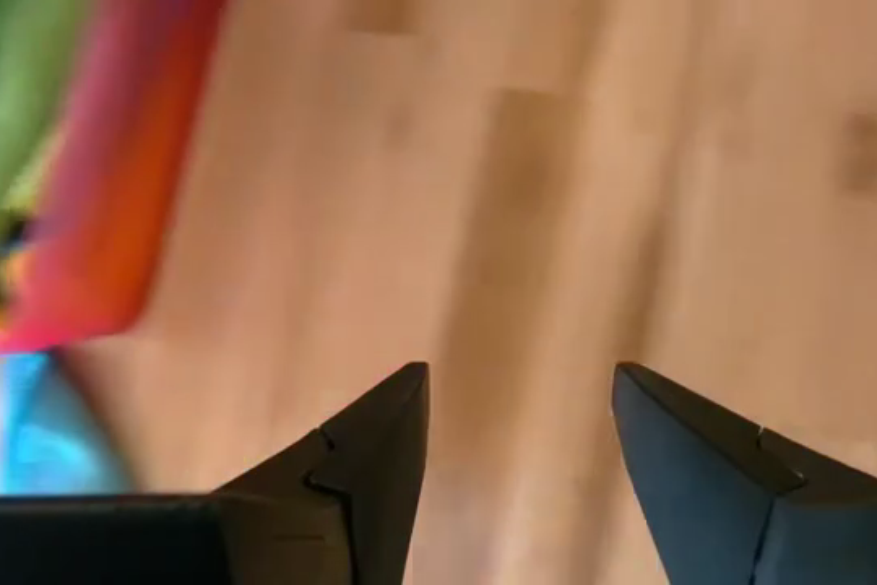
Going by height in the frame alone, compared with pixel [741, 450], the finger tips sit higher.
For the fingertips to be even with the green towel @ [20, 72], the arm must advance 113mm.
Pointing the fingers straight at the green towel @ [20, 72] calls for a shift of 181mm to the left and 68mm up.
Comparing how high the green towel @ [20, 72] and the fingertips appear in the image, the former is higher.
